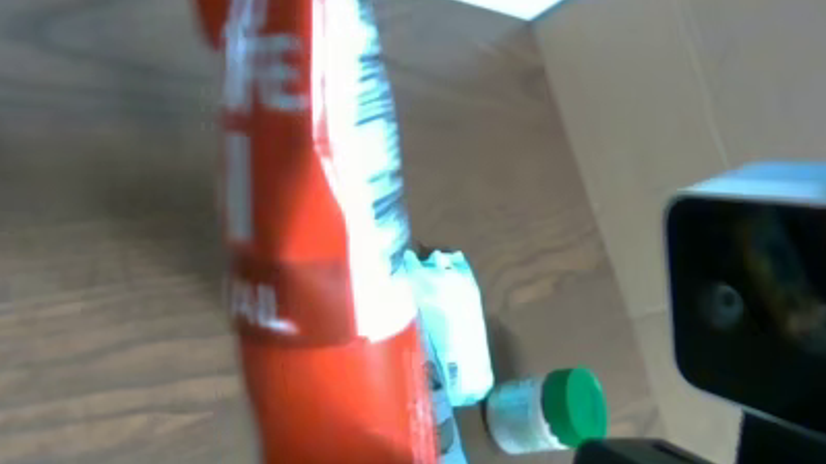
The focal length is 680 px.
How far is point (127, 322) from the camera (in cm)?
38.4
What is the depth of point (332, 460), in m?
0.072
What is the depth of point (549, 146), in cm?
83.5
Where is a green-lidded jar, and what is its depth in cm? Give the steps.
Pixel: (545, 413)
Opposite edges: (488, 429), (605, 398)
Size in pixels = √((605 − 488)² + (429 − 398)²) = 121 px
Physical size ≈ 10.2 cm
Distance = focal length × physical size / size in pixels = 680 × 10.2 / 121 = 57.3 cm
